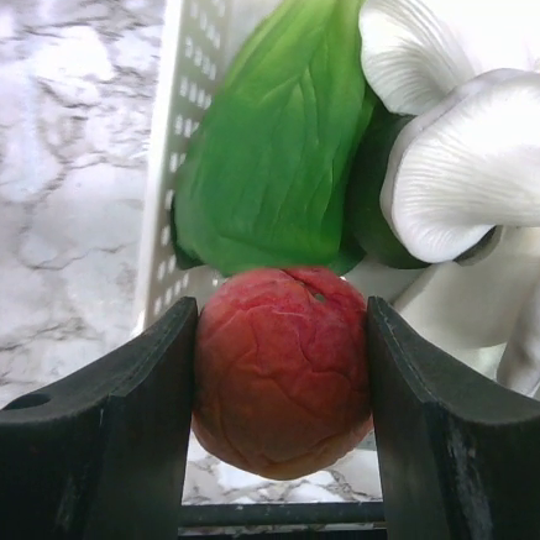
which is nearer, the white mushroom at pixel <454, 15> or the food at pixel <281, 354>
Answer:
Closer: the food
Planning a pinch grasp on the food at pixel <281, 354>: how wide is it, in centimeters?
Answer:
roughly 4.4 cm
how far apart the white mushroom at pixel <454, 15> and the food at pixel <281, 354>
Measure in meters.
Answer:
Roughly 0.119 m in a straight line.
